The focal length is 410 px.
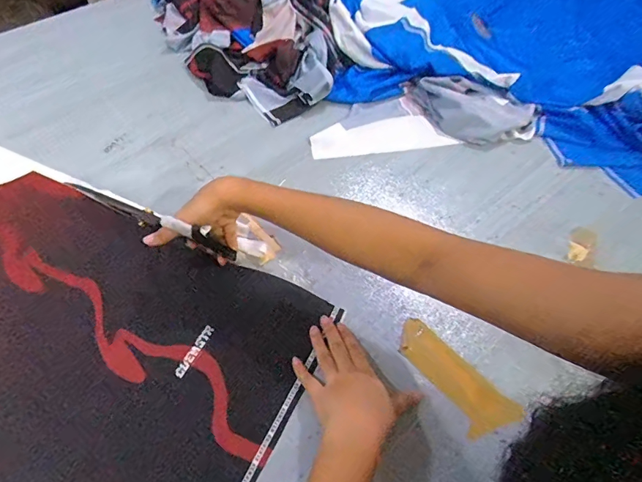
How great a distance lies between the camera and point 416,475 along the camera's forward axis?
0.41 m

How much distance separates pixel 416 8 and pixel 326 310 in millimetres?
615

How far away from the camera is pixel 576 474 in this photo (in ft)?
1.00

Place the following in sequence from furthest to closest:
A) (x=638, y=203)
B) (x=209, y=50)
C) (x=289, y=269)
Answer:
(x=209, y=50) → (x=638, y=203) → (x=289, y=269)

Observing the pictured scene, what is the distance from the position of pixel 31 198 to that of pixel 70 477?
40.9 cm

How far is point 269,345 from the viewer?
1.560 ft

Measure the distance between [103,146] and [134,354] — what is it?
39.0 cm

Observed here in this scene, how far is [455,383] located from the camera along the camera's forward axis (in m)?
0.46

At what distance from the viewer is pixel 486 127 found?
68.3 cm

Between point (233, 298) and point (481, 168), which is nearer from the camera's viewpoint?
point (233, 298)

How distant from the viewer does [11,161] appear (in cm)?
63.7

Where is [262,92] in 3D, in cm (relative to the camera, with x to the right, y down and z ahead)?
(-10.9, -27.3, 75.9)

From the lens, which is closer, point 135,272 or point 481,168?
point 135,272

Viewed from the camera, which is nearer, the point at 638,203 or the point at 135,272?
the point at 135,272

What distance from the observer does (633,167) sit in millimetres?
654

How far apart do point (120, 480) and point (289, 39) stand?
742mm

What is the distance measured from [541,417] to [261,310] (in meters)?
0.30

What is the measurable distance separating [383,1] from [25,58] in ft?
2.83

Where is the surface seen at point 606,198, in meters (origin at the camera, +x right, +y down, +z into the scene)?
(0.418, -0.062, 0.629)

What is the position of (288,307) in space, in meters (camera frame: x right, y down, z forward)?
(-0.041, 0.080, 0.502)

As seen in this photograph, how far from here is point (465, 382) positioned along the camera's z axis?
0.46 m

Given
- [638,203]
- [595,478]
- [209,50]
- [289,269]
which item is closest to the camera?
[595,478]

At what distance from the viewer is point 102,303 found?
499 mm
